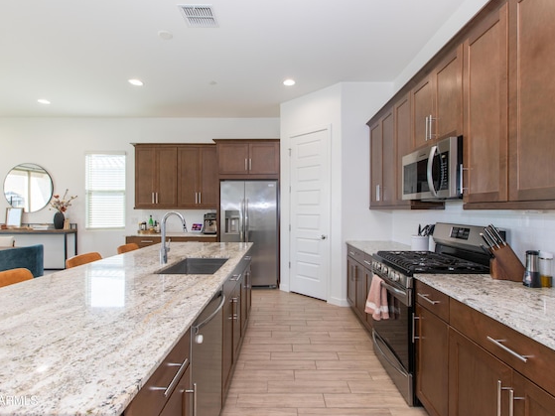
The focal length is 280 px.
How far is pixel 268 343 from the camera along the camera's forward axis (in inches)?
110

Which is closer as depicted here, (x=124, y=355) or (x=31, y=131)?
(x=124, y=355)

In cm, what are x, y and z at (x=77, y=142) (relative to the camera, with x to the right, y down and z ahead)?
(-386, -127, 562)

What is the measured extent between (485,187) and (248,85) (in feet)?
10.8

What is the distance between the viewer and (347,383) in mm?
2137

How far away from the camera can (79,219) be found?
18.4 ft

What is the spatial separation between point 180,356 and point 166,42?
3105 millimetres

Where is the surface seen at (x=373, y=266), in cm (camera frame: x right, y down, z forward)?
(85, 51, 248)

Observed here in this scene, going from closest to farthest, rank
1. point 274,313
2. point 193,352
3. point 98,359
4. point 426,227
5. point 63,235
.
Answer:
point 98,359
point 193,352
point 426,227
point 274,313
point 63,235

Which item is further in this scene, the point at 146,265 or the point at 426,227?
the point at 426,227

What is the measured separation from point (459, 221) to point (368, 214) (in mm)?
1469

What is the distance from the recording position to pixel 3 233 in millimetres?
5237

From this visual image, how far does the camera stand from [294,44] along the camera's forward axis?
2.97 meters

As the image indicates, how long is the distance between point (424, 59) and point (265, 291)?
12.3 ft

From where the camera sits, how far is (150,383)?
31.8 inches

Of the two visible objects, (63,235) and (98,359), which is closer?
(98,359)

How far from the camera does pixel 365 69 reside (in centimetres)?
350

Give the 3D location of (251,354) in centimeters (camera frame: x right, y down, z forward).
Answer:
(-23, 132, 257)

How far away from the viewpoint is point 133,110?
5169mm

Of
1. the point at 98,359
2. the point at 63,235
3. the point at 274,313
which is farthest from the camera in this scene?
the point at 63,235

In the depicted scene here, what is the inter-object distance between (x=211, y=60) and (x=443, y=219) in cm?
304

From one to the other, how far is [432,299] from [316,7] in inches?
96.1

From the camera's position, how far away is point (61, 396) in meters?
0.64
